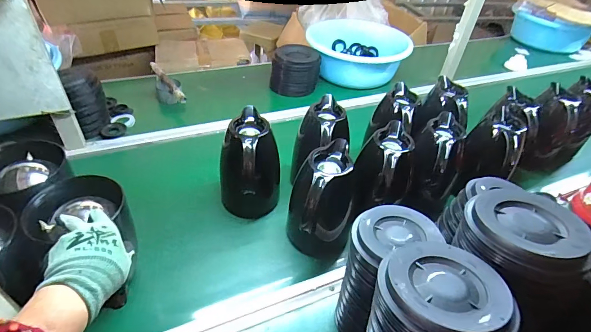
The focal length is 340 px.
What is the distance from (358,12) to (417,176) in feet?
4.51

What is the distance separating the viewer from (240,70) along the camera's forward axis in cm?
120.2

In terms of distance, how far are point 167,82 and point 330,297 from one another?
765 millimetres

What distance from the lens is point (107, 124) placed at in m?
0.92

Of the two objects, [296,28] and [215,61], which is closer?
[215,61]

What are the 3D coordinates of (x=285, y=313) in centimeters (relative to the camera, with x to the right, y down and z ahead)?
(-1.7, 25.1, 58.4)

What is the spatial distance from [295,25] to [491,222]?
5.887 ft

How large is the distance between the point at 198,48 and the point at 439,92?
115.0 centimetres

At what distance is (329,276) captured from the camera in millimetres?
650

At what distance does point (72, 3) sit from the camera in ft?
4.47

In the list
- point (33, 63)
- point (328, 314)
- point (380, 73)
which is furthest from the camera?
point (380, 73)

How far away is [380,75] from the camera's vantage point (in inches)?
48.29

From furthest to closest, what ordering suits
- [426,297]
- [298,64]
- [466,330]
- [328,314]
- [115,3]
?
1. [115,3]
2. [298,64]
3. [328,314]
4. [426,297]
5. [466,330]

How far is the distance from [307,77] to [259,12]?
70.41 inches

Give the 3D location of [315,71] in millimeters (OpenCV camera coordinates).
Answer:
(66, -310, 1127)

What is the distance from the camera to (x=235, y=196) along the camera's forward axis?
0.70 metres

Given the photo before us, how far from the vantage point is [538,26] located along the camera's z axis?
1622 millimetres

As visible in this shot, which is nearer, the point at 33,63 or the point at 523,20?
the point at 33,63

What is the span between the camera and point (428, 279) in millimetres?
333

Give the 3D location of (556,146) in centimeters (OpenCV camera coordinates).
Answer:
(69.3, -5.2, 90.9)

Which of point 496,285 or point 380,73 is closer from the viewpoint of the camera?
point 496,285

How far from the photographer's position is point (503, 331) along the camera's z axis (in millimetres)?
288

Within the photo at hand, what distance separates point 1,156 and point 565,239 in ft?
2.56
